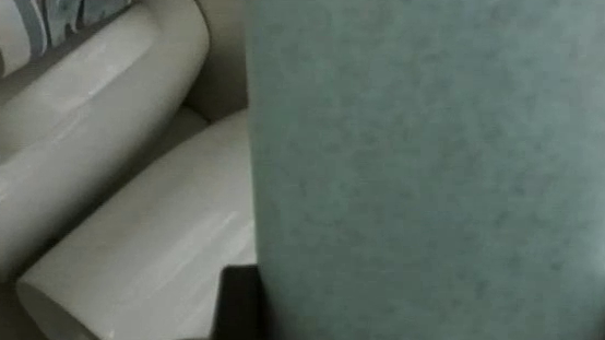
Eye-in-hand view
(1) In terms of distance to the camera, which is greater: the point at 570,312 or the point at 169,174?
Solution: The point at 169,174.
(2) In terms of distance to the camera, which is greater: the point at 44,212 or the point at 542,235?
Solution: The point at 44,212.
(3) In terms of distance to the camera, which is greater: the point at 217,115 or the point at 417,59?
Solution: The point at 217,115.
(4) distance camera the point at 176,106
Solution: Around 0.385 m.
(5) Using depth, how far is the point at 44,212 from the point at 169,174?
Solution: Around 0.054 m.
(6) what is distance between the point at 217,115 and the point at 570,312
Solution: Around 0.315 m.
